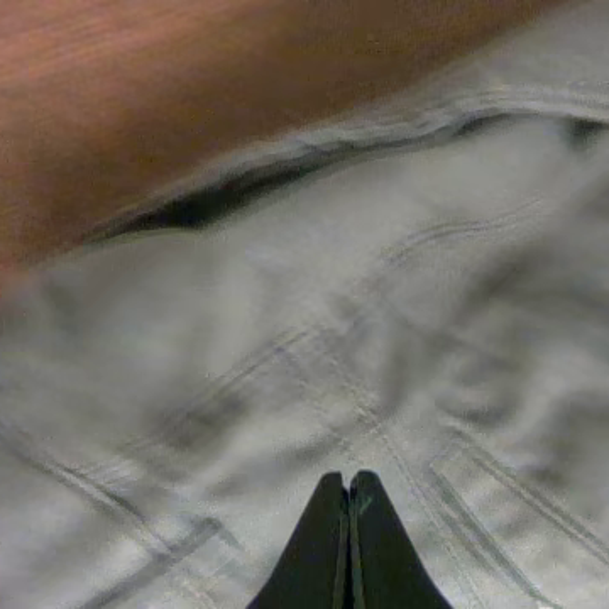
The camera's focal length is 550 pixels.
Whether the stitched welt pocket @ <547, 560> is to the gripper's right.
a) Yes
b) No
a)
Whether the grey garment @ <547, 315> is to the gripper's right.
a) No
b) Yes
b)
how far in front of the tool tip is the grey garment @ <547, 315>, along the approach
a) 18.9 cm
b) 9.1 cm
c) 39.2 cm
b)
What's the gripper-frame vertical offset between the gripper's line and the stitched welt pocket @ <547, 560>?
a) down by 7.9 cm
b) up by 7.9 cm
a)
How much distance separates the camera from the stitched welt pocket @ <547, 560>?
a) 9.4 cm
b) 17.6 cm
b)
